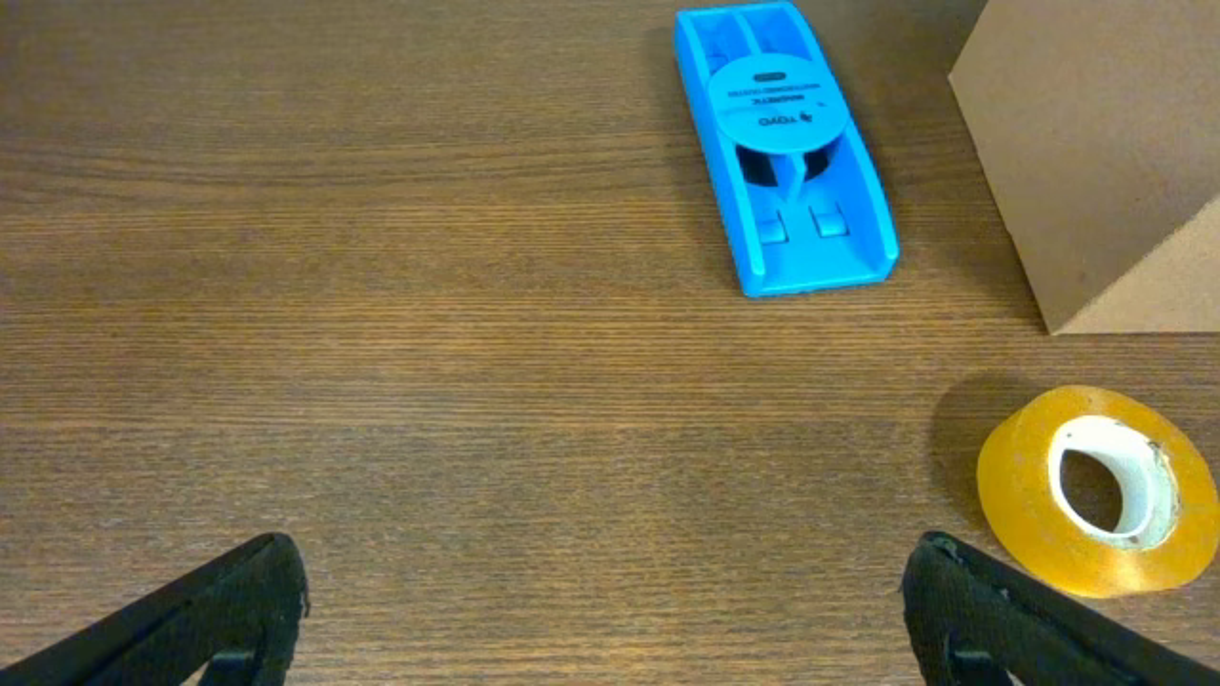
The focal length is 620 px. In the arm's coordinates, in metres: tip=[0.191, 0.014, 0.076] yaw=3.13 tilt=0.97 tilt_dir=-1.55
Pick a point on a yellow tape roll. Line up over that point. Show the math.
Yellow tape roll: at (1150, 555)
Going straight down, the gripper lands at: (620, 620)
Error right in the picture ≈ 0.138 m
Error up in the picture ≈ 0.015 m
Picture right, in the arm's axes = (cos(yaw), sin(yaw)) = (cos(3.13), sin(3.13)) = (-1.000, 0.012)
Picture up, in the arm's axes = (-sin(yaw), cos(yaw)) = (-0.012, -1.000)
Move = error right × picture right + error up × picture up = 0.138 × (-1.000, 0.012) + 0.015 × (-0.012, -1.000) = (-0.138, -0.013) m
Target = tip + move = (0.191, 0.014) + (-0.138, -0.013) = (0.053, 0.001) m
Distance to move = √((-0.138)² + (-0.013)²) = 0.139 m
Lined up before moving (within 0.02 m)? 0.139 ≥ 0.02, so no
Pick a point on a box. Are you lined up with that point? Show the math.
Box: at (1087, 77)
Going straight down, the gripper lands at: (620, 620)
Error right in the picture ≈ 0.149 m
Error up in the picture ≈ 0.154 m
Picture right, in the arm's axes = (cos(yaw), sin(yaw)) = (cos(3.13), sin(3.13)) = (-1.000, 0.012)
Picture up, in the arm's axes = (-sin(yaw), cos(yaw)) = (-0.012, -1.000)
Move = error right × picture right + error up × picture up = 0.149 × (-1.000, 0.012) + 0.154 × (-0.012, -1.000) = (-0.151, -0.152) m
Target = tip + move = (0.191, 0.014) + (-0.151, -0.152) = (0.040, -0.138) m
Distance to move = √((-0.151)² + (-0.152)²) = 0.214 m
Lined up (within 0.02 m)? 0.214 ≥ 0.02, so no
